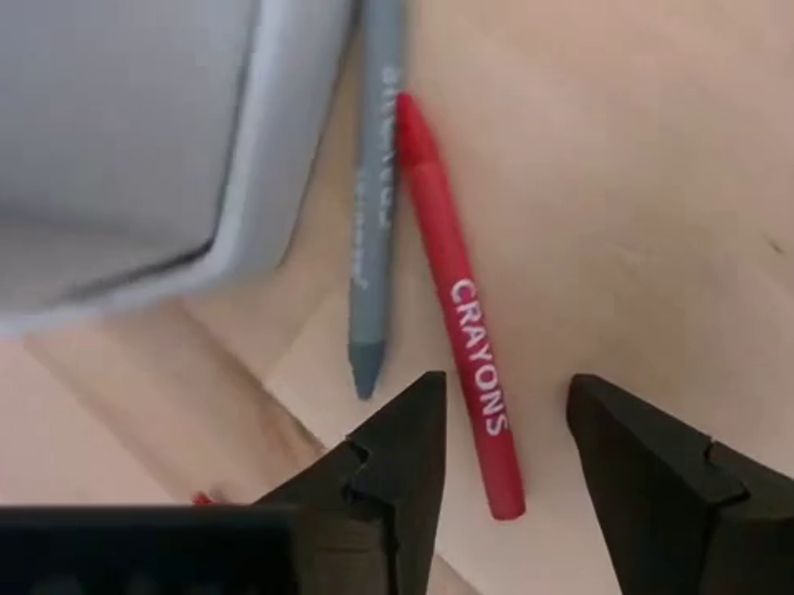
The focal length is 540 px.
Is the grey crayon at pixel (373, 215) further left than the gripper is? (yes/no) yes
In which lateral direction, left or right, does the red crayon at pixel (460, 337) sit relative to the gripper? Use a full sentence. The red crayon at pixel (460, 337) is positioned to the gripper's left.
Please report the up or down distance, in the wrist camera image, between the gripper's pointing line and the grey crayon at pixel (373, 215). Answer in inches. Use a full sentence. Relative to where the jaws point in the wrist view, the grey crayon at pixel (373, 215) is 1.4 inches up.
